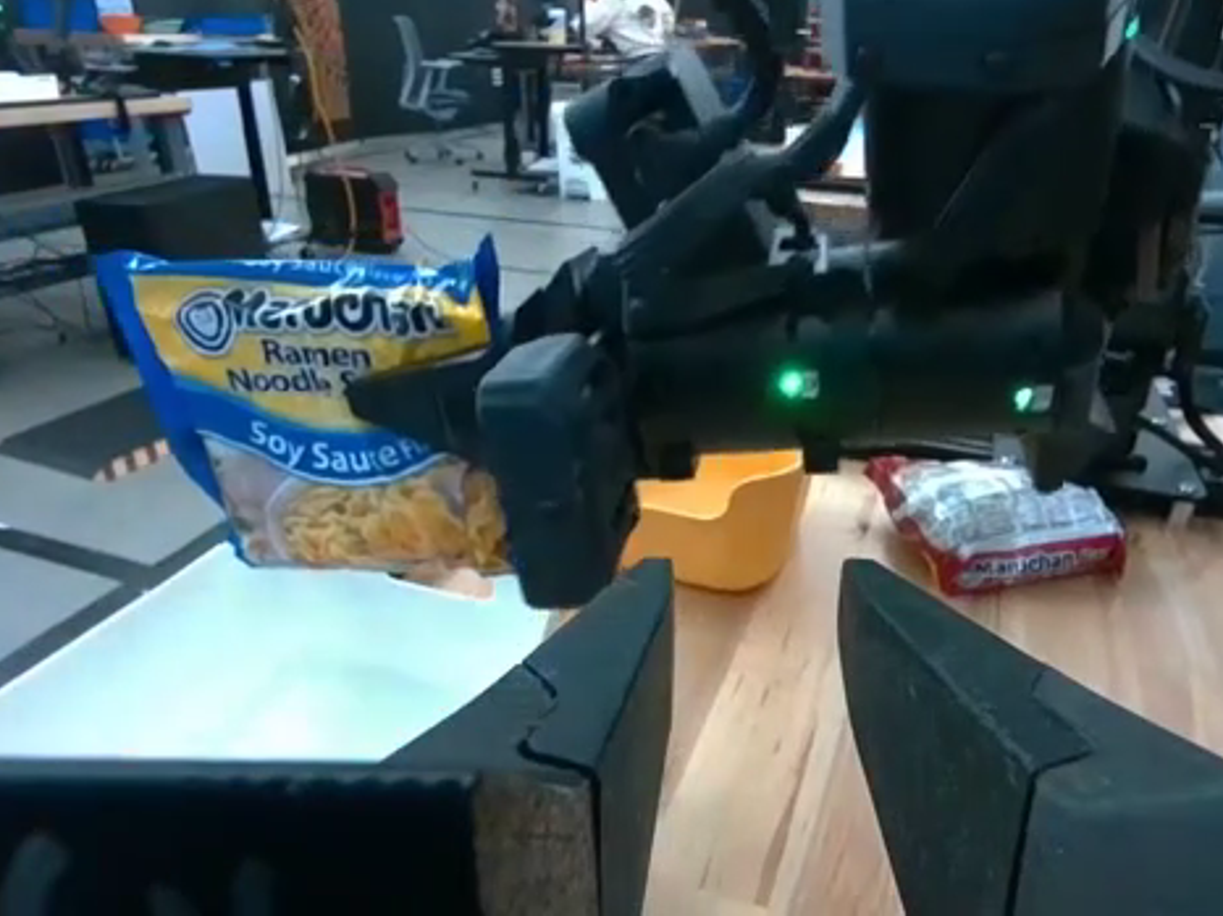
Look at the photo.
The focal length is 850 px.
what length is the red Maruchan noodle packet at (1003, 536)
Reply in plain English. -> Probably 12.1 cm.
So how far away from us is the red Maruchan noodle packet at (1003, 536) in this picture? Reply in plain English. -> Roughly 46.0 cm.
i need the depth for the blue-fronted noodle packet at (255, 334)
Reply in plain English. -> Somewhere near 24.7 cm.
